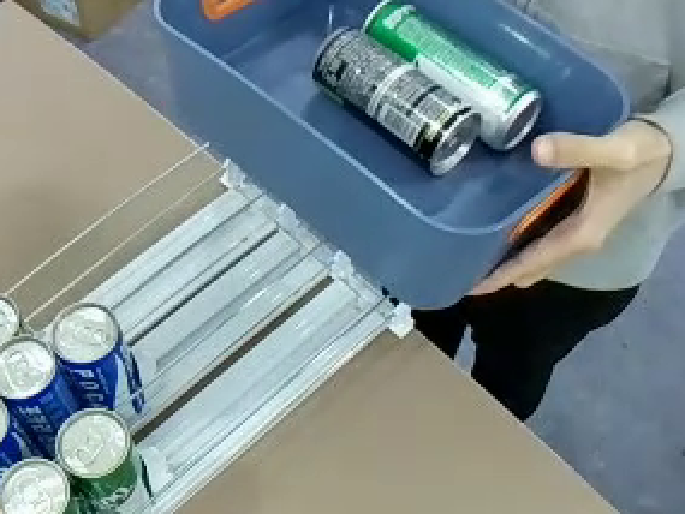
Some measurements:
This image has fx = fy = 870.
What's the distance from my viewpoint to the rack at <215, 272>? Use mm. 797 mm
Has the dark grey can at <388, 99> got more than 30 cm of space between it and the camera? Yes
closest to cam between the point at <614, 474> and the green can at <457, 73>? The green can at <457, 73>
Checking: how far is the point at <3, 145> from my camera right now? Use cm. 87.9 cm
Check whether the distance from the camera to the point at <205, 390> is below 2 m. Yes
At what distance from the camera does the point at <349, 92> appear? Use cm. 63.2 cm
